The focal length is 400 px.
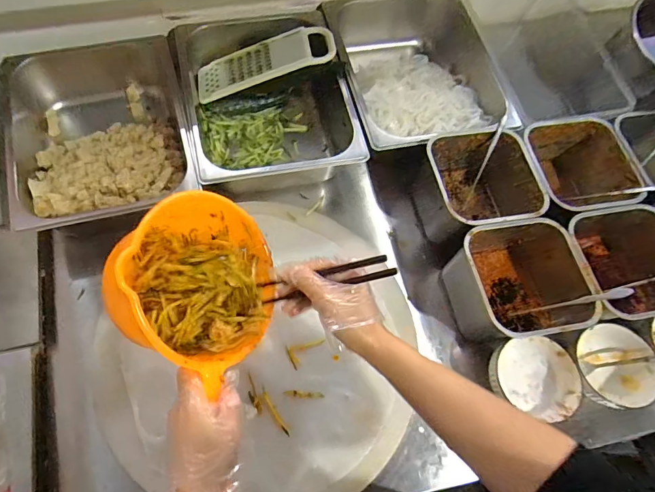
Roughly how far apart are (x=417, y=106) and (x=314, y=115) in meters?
0.183

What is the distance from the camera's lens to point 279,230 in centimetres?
65.6

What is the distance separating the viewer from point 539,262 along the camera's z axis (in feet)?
2.111

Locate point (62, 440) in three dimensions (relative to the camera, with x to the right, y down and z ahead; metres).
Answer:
(-0.441, 0.325, 0.605)

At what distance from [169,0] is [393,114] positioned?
43.2cm

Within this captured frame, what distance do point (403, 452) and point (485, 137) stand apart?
0.492 meters

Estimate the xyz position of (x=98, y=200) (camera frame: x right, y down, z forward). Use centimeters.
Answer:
(-33.4, -6.6, 55.2)

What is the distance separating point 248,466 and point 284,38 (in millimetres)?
685

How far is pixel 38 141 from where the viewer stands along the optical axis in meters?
0.648

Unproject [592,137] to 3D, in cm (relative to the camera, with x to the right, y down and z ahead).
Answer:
(43.1, -17.6, 74.3)

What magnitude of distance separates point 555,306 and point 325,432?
37.4 cm

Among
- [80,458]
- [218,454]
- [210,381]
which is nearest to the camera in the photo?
[218,454]

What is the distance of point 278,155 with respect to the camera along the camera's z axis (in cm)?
72.2

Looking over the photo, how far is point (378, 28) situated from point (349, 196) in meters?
0.337

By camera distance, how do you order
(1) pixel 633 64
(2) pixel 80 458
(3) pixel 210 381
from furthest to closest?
(1) pixel 633 64, (2) pixel 80 458, (3) pixel 210 381

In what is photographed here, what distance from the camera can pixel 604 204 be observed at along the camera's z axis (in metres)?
0.704

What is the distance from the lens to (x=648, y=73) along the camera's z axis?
31.26 inches

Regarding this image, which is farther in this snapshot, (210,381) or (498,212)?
(498,212)

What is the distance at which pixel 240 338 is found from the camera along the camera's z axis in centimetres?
43.1

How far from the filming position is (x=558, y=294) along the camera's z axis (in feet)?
2.049

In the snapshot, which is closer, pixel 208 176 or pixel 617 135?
pixel 208 176

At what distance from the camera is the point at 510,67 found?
94.2 cm

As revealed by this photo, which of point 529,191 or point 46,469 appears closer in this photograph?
point 46,469
